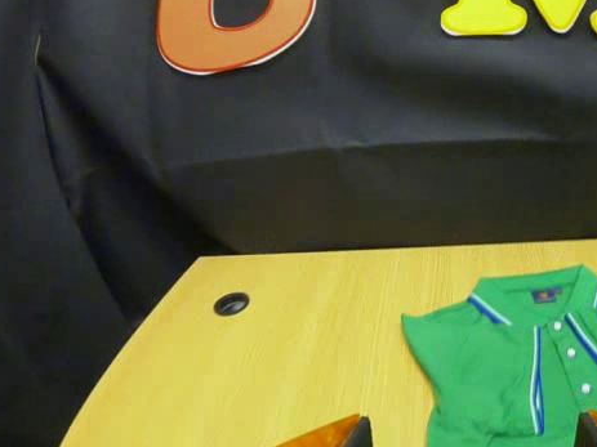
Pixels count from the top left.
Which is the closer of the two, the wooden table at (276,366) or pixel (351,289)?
the wooden table at (276,366)
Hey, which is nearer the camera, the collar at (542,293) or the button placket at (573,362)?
the button placket
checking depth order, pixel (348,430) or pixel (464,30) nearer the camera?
pixel (348,430)
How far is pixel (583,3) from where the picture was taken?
around 37.7 cm
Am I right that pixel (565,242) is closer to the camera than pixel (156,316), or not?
yep
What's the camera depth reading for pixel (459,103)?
around 49.2 cm
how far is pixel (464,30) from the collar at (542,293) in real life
around 40.3 cm
